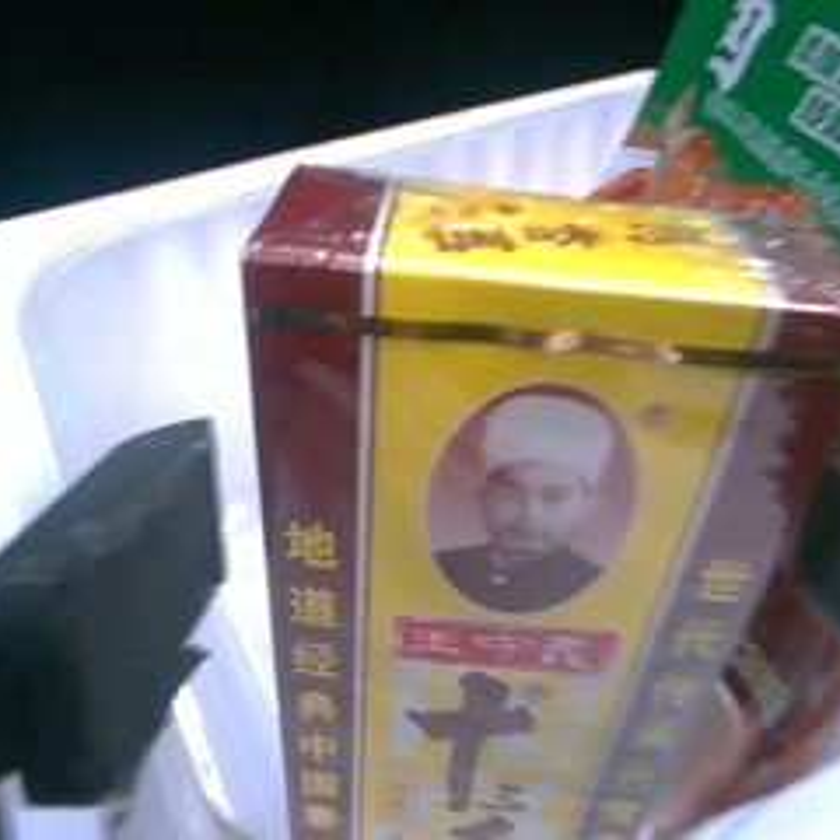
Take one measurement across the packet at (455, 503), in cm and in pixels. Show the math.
Real span ~ 5.5 cm
Opposite edges: (264, 501), (799, 508)
Span in the image = sqrt((799 - 264)**2 + (508 - 501)**2) = 535 px
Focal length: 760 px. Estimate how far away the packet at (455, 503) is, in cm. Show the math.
Distance from the camera = focal length * real span / span in the image = 760 * 5.5 / 535 = 7.8 cm
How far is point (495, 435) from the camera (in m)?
0.078
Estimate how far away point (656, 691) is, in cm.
10.1
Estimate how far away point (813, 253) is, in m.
0.066
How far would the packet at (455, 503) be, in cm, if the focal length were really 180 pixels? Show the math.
Distance from the camera = focal length * real span / span in the image = 180 * 5.5 / 535 = 1.9 cm
